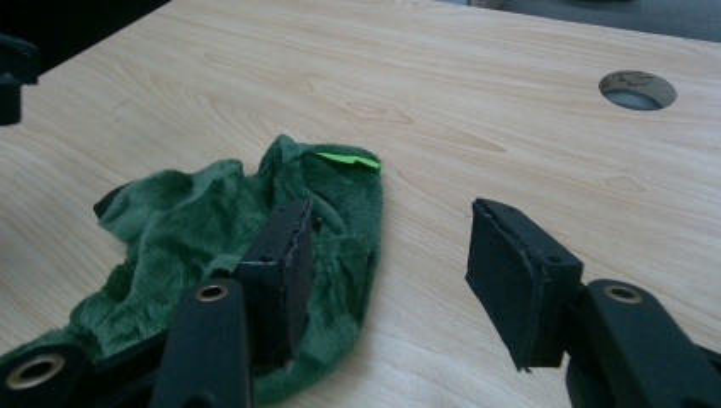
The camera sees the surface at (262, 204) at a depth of 9.0 in.
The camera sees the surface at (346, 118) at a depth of 11.8 in.
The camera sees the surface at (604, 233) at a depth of 8.2 in.
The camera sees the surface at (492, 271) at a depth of 3.5 in.
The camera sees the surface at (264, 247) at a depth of 3.0 in.
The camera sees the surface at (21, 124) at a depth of 14.1 in.
